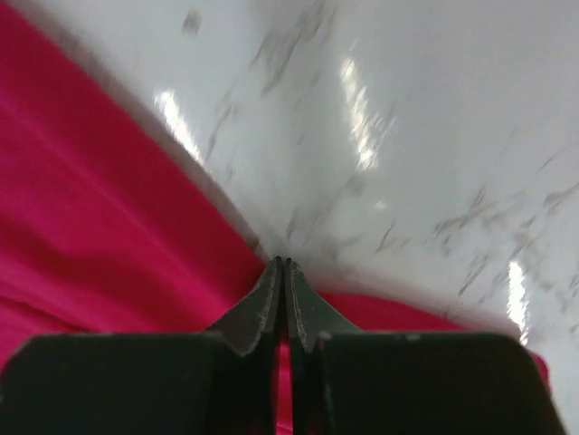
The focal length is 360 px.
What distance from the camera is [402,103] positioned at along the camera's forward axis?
11.8 centimetres

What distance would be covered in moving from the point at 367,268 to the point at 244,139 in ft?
0.25

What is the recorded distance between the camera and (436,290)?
0.16 meters

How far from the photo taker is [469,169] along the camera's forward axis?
0.13 metres

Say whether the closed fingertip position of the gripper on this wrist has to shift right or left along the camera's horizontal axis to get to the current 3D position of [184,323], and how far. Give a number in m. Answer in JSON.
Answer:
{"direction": "left", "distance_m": 0.045}

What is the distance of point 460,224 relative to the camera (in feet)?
0.46

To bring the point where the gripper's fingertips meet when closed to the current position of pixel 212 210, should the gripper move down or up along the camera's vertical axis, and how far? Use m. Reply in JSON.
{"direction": "up", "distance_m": 0.024}

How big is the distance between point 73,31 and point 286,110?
70 millimetres

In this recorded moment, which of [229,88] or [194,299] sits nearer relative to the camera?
[229,88]

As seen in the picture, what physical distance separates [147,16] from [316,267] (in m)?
0.11

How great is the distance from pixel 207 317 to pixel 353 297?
0.07 metres

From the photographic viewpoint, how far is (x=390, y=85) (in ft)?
0.38

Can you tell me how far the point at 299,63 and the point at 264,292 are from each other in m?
0.07

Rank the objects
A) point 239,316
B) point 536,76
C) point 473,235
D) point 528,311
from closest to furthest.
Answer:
point 239,316 → point 536,76 → point 473,235 → point 528,311

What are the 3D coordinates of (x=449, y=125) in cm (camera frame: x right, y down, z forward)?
(5.6, -3.2, 12.2)

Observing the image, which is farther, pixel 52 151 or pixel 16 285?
pixel 16 285

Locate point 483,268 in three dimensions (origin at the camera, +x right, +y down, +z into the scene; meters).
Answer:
(0.085, 0.022, 0.152)

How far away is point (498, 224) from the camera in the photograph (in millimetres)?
141

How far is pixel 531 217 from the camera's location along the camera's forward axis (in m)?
0.14

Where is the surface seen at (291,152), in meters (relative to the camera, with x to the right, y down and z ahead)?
(0.001, -0.023, 0.127)

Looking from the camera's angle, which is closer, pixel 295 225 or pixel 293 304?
pixel 293 304

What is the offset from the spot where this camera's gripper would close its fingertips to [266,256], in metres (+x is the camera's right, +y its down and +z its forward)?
(-0.007, -0.005, 0.001)

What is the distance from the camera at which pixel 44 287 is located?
14.8 centimetres

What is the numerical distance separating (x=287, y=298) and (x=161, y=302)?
76mm

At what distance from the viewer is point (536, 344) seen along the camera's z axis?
17.5 cm

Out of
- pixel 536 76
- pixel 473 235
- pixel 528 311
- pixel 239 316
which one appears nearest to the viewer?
pixel 239 316

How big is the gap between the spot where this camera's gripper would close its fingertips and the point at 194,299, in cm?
4.1
